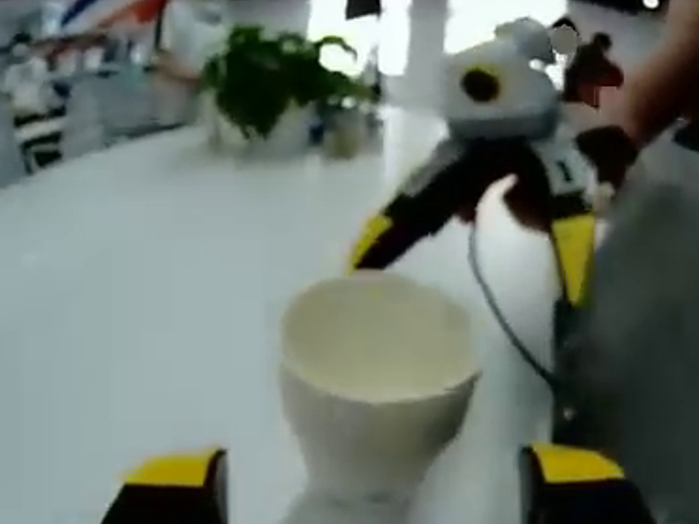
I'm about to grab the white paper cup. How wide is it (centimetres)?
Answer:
Something like 6.2 centimeters.
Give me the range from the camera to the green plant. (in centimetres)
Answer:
It's 68.5 centimeters away.
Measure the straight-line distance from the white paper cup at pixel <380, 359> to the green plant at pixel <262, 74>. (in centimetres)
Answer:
Best guess: 72.6 centimeters.
